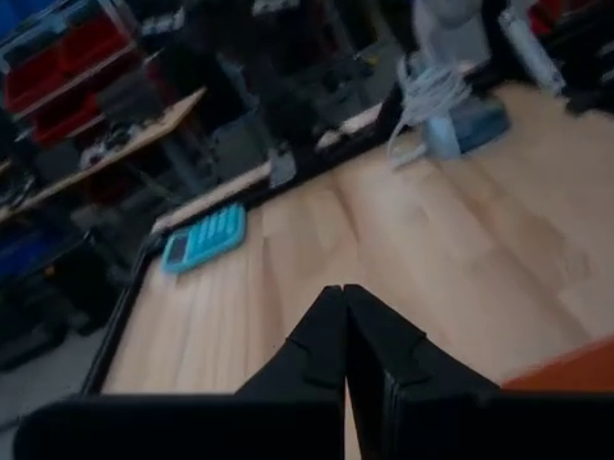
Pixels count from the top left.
(1) State how much farther from the camera point (283, 224) is than point (603, 260). Measure in cm. Answer in a sentence.
Solution: The depth gap between point (603, 260) and the farther point (283, 224) is 31.4cm.
(2) How far back from the lens is point (8, 82) (cm)? Answer in a sentence.
Solution: The z-distance from the camera to point (8, 82) is 299.8cm.
(3) Point (502, 130) is how far from the camera (cm)? Answer in a sentence.
Solution: The scene depth at point (502, 130) is 57.7cm.
(4) Using depth, how far is point (283, 224) from point (33, 387) (cm)? Answer in a sentence.
Solution: The distance from point (283, 224) to point (33, 387) is 235.9cm.
(5) Point (362, 180) further away than point (204, 187)? Answer yes or no.
Solution: no
(6) how far apart point (204, 187) and point (8, 82)
Measure in cm. Answer in a sentence.
Solution: Between point (204, 187) and point (8, 82), the distance is 163.6cm.
